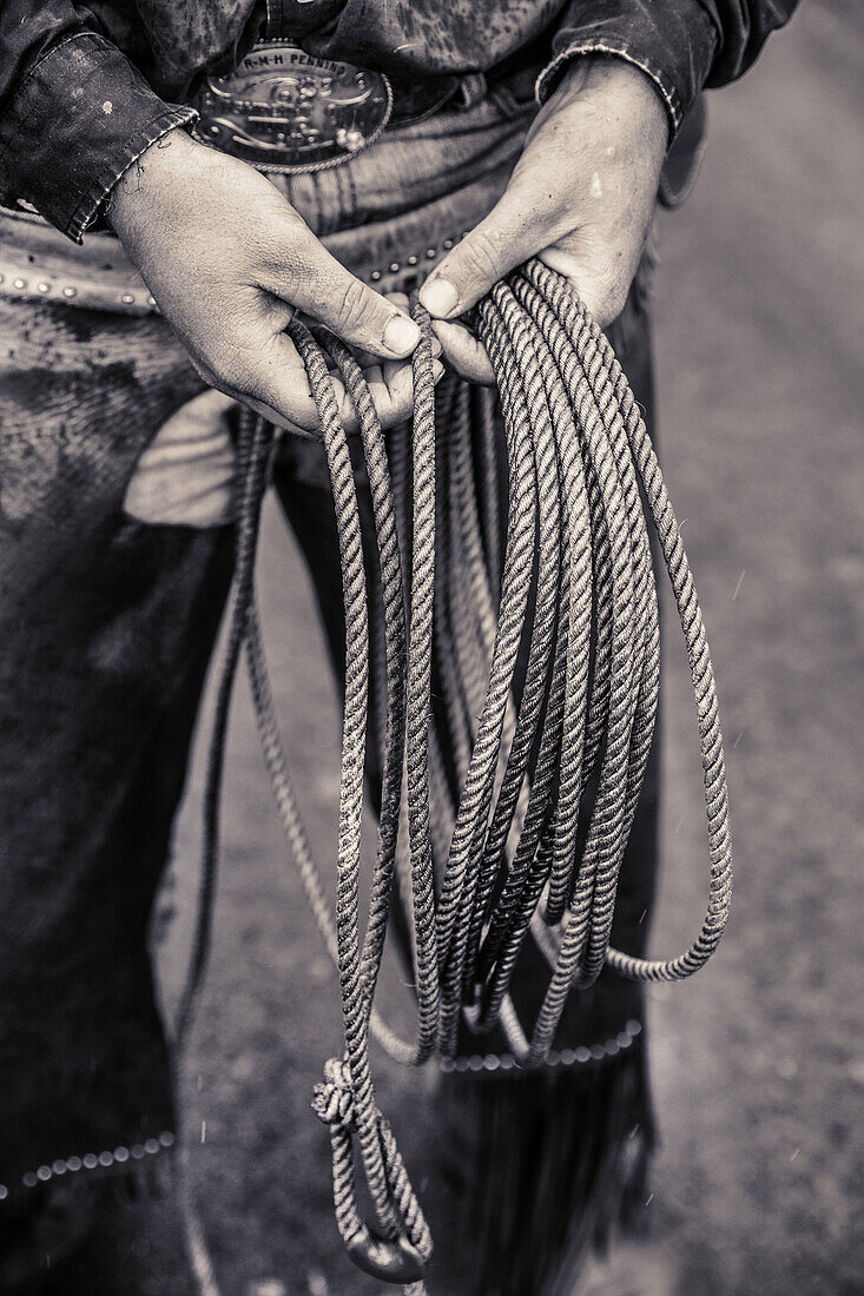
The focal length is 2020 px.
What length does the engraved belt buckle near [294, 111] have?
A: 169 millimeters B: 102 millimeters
B
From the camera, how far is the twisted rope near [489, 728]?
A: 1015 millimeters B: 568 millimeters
A
